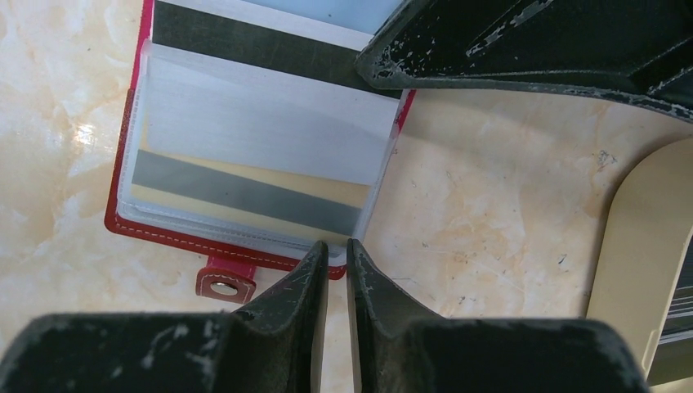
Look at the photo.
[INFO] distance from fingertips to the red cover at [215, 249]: 5.2 cm
